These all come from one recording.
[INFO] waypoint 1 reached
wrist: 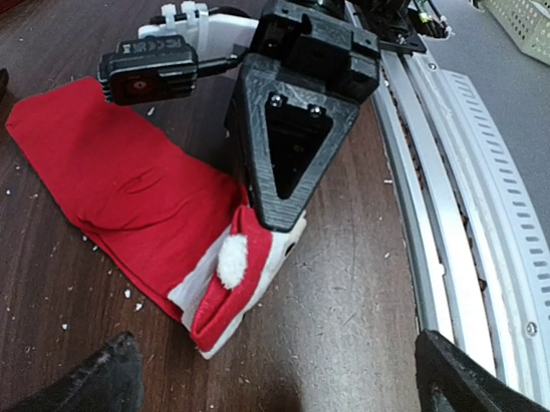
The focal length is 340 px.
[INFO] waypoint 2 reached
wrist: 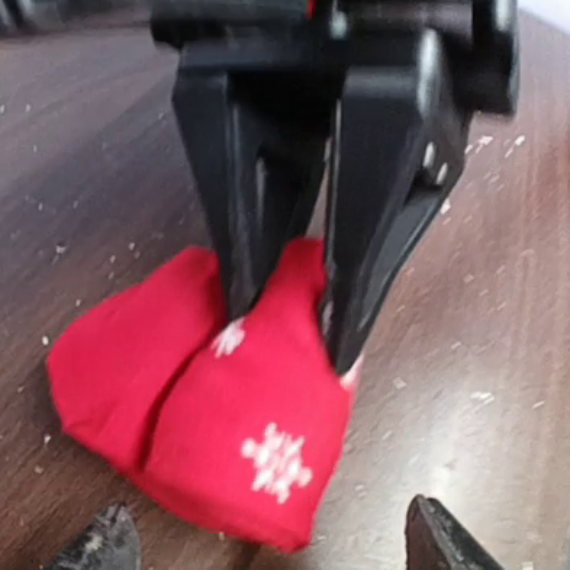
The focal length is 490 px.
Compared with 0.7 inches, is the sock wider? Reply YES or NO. YES
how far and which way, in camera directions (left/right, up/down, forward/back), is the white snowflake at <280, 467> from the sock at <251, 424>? Right by 0.3 inches, then down by 0.4 inches, then back by 0.2 inches
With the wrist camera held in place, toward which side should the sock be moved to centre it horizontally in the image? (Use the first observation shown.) Right
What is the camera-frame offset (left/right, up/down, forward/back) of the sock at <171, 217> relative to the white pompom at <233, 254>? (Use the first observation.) Left by 1.7 inches, then up by 0.4 inches, then forward by 2.1 inches
